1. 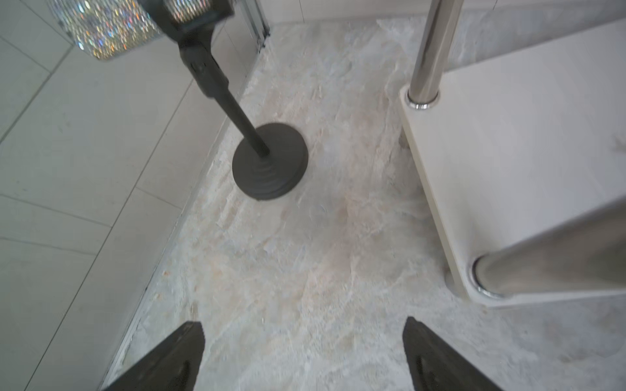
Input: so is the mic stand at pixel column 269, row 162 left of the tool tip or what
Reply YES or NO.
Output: YES
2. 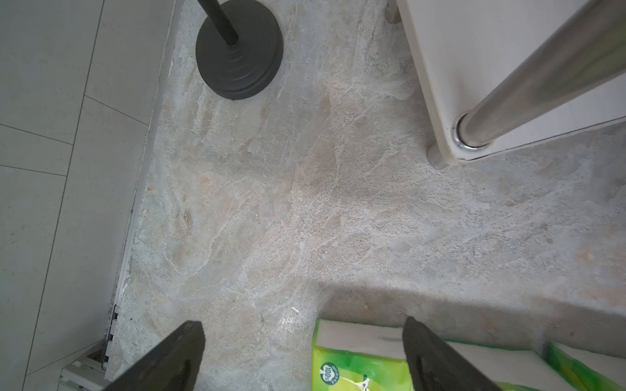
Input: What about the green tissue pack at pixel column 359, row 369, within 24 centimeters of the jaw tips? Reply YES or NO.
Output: YES
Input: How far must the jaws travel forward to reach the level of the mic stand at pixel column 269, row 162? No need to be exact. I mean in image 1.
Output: Around 22 centimeters
